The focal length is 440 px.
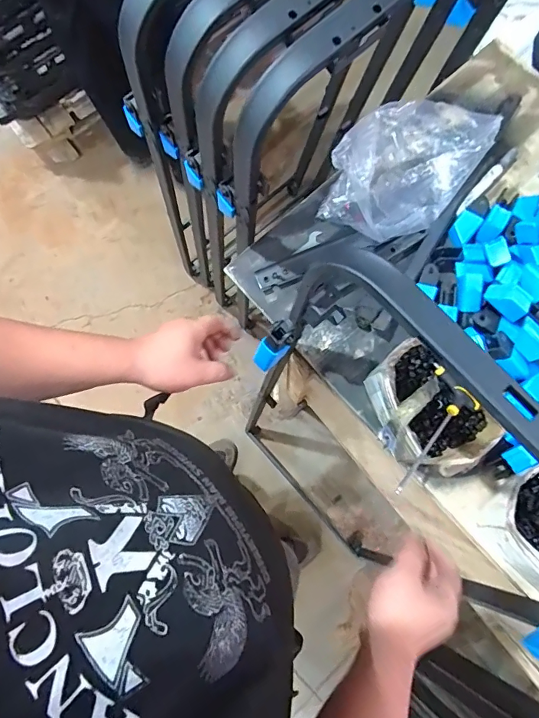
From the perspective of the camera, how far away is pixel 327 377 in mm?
665

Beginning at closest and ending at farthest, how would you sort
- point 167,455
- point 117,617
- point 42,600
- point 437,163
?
1. point 42,600
2. point 117,617
3. point 167,455
4. point 437,163

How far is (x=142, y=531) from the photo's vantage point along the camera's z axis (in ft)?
0.889

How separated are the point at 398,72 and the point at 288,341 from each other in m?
0.688

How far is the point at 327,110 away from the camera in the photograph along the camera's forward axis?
3.654 ft

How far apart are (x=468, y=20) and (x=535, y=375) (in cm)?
58.0

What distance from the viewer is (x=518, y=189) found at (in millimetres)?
706

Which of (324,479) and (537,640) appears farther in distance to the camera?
(324,479)

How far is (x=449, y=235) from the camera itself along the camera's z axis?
684 mm

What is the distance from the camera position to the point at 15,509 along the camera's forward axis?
0.226 metres

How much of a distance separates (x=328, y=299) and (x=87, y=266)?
1305 mm

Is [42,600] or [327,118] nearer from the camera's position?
[42,600]

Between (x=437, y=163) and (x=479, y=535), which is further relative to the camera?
(x=437, y=163)

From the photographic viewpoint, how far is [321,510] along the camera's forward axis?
135.4cm

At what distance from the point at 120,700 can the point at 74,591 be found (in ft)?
0.174

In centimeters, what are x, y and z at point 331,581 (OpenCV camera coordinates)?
(17.5, 62.6, 123.8)

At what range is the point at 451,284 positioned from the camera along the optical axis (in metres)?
0.680

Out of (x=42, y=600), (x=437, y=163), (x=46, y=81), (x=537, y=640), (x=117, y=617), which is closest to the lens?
(x=42, y=600)

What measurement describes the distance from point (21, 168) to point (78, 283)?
0.441 m

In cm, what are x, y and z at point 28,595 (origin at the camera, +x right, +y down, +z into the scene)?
(-11.0, 10.8, 20.1)

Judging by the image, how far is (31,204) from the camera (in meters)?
1.535

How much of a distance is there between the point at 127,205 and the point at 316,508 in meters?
1.196

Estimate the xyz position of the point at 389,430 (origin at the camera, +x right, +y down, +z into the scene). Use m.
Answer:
(0.145, 0.087, 0.533)
